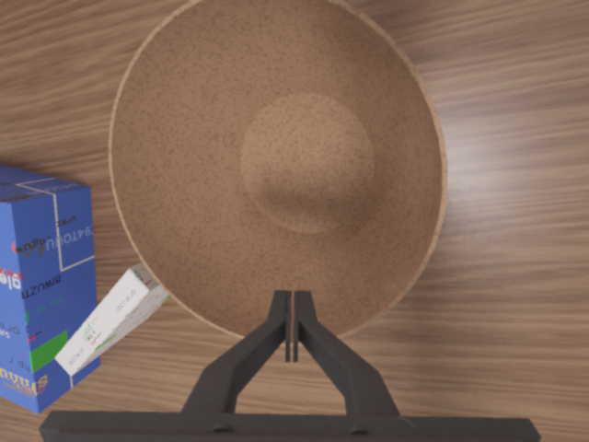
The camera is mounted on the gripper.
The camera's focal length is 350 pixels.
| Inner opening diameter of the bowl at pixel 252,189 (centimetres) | 17.2 |
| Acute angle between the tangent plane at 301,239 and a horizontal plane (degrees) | 54 |
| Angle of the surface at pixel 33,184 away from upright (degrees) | 0 |
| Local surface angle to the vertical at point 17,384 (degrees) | 90 |
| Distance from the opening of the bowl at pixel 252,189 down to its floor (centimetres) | 8.7 |
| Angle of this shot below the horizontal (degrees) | 66 |
